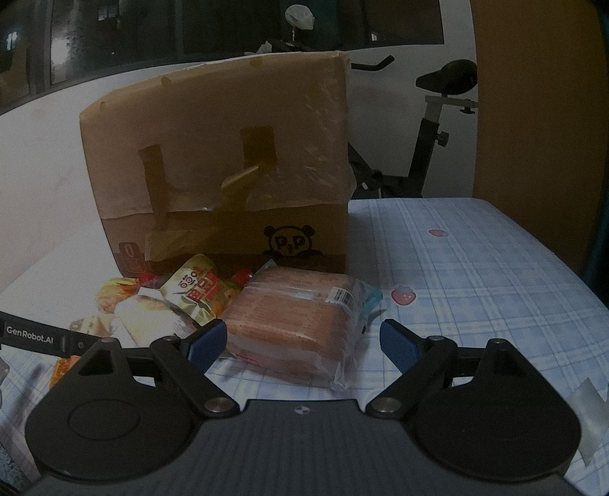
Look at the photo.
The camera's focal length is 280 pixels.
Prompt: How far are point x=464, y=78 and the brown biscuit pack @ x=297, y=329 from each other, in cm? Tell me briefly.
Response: They're about 87 cm apart.

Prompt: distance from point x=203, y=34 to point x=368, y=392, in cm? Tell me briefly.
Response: Somewhere around 157 cm.

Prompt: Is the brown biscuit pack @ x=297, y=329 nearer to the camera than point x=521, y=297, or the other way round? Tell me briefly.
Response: The brown biscuit pack @ x=297, y=329 is the nearer one.

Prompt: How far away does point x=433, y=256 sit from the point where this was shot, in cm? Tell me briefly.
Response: Maybe 30 cm.

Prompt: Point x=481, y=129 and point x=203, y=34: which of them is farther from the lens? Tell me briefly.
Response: That's point x=203, y=34.

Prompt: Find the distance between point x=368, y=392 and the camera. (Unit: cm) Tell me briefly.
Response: I'd estimate 16 cm.

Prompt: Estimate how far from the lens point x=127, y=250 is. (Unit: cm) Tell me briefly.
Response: 28 cm, roughly.

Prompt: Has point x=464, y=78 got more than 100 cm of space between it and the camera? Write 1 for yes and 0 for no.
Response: 0

